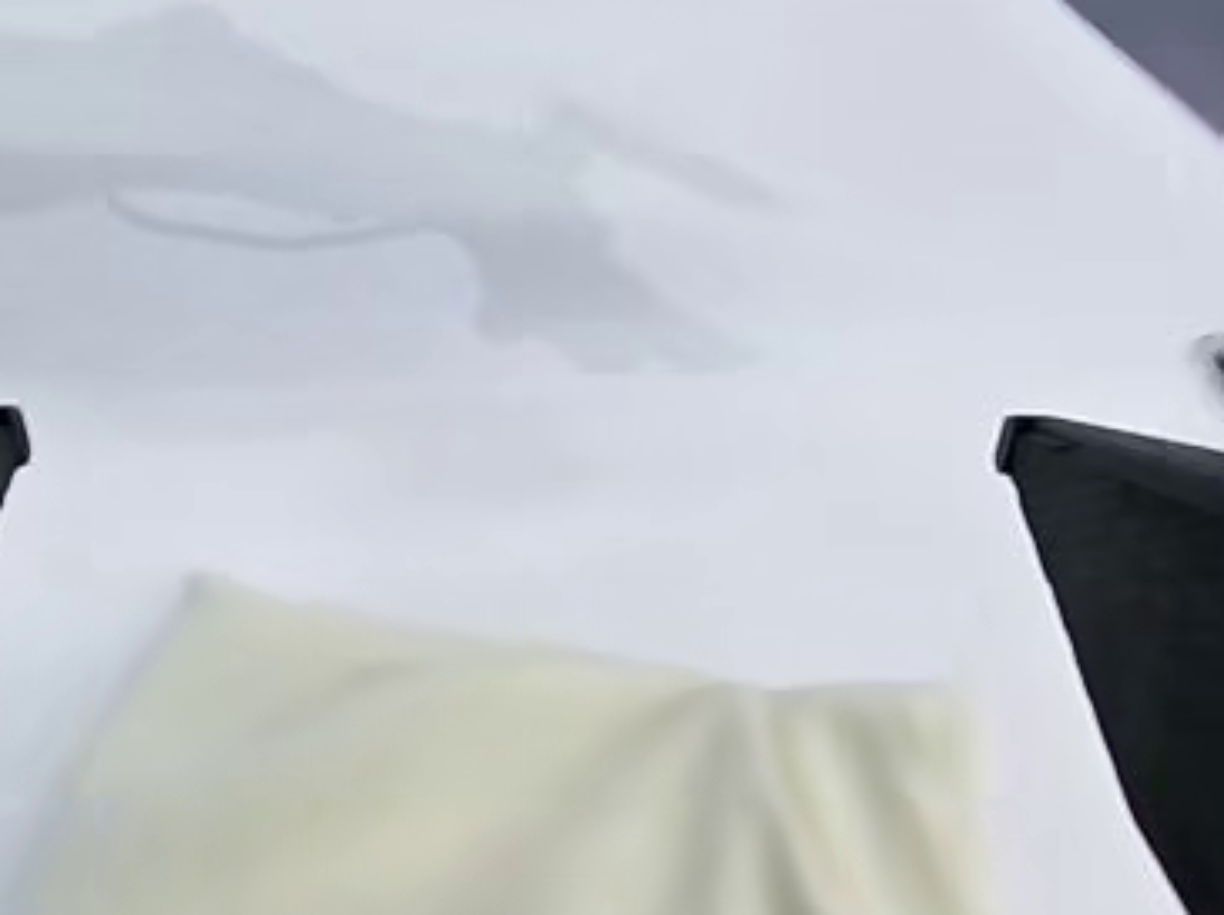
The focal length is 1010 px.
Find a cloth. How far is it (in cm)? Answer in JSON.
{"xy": [377, 869], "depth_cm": 16.7}
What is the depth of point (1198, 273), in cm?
39.4
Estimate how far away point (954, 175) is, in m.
0.394
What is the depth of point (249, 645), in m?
0.188
